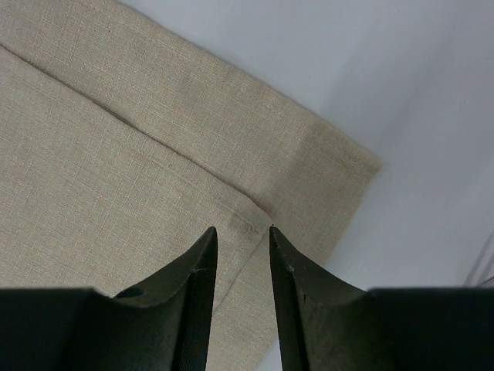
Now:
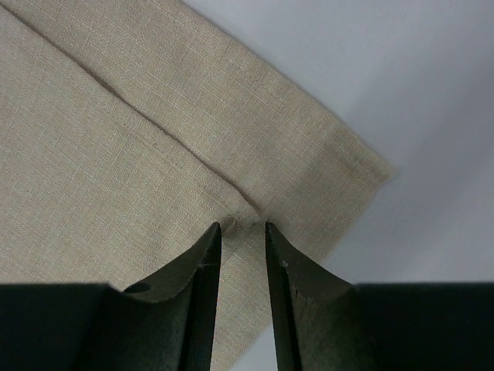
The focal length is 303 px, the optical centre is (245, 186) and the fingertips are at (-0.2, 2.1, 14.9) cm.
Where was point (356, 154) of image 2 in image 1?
[349, 153]
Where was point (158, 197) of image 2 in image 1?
[177, 213]
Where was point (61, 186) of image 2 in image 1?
[83, 214]
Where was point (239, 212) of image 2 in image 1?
[253, 218]
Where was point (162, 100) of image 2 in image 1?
[173, 125]
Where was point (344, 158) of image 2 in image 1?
[340, 158]
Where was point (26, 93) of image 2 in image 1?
[45, 133]
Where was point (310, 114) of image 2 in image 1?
[306, 123]
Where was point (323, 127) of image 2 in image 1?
[318, 133]
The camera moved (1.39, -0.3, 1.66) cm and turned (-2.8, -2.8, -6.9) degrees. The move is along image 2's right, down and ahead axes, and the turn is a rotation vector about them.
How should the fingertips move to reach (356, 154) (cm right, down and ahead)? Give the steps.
Match in image 1: (349, 153)
Lens distortion: small
With the camera's turn undone = (349, 153) rotated by (2.8, 2.8, 6.9) degrees = (371, 151)
Parallax in x = 371 - 356 = 15 px
Pixels from centre = 371 - 245 = 126 px
Depth = (focal length · move right - pixels from centre · move ahead) / parallax = (303 · 1.39 - 126 · 1.66) / 15 = (421.17 - 209.16) / 15 = 212.01 / 15 = 14.1 cm
Right of the camera = (x - centre x) · depth / focal length = (356 - 245) · 14.1 / 303 = 5.2 cm
Down from the camera = (y - centre y) · depth / focal length = (154 - 186) · 14.1 / 303 = -1.5 cm
From the fingertips = (right, down, depth) - fingertips = (5.2, -1.5, 14.1) - (-0.2, 2.1, 14.9) = (5.4, -3.6, -0.8) cm
Is that point where the fingertips would close? no
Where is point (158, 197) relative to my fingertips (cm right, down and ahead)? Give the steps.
Match in image 1: (177, 213)
Lens distortion: small
With the camera's turn undone = (177, 213) rotated by (2.8, 2.8, 6.9) degrees = (191, 191)
Parallax in x = 191 - 158 = 33 px
Pixels from centre = 191 - 245 = -54 px
Depth = (focal length · move right - pixels from centre · move ahead) / parallax = (303 · 1.39 - (-54) · 1.66) / 33 = (421.17 - (-89.64)) / 33 = 510.81 / 33 = 15.5 cm
Right of the camera = (x - centre x) · depth / focal length = (158 - 245) · 15.5 / 303 = -4.5 cm
Down from the camera = (y - centre y) · depth / focal length = (197 - 186) · 15.5 / 303 = 0.6 cm
From the fingertips = (right, down, depth) - fingertips = (-4.5, 0.6, 15.5) - (-0.2, 2.1, 14.9) = (-4.3, -1.5, 0.6) cm
Is that point where the fingertips would close? no
